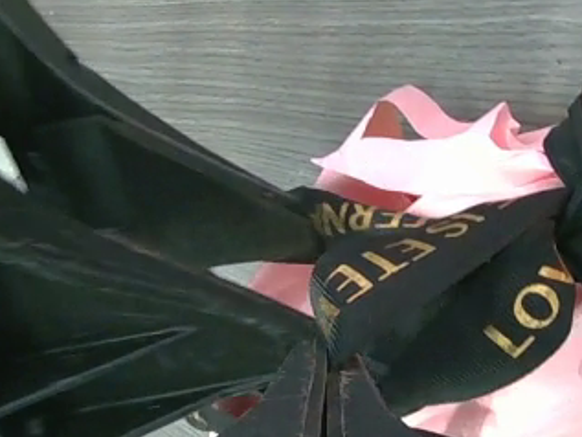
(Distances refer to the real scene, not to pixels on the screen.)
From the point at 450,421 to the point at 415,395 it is 2.8 cm.
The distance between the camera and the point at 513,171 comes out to 17.9 cm.
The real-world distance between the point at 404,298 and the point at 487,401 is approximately 5.1 cm.
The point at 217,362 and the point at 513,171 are 8.7 cm apart.
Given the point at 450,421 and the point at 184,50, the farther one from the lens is the point at 184,50.
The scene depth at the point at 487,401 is 17.6 cm.
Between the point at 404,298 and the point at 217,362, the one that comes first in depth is the point at 404,298.
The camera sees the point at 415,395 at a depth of 15.5 cm.
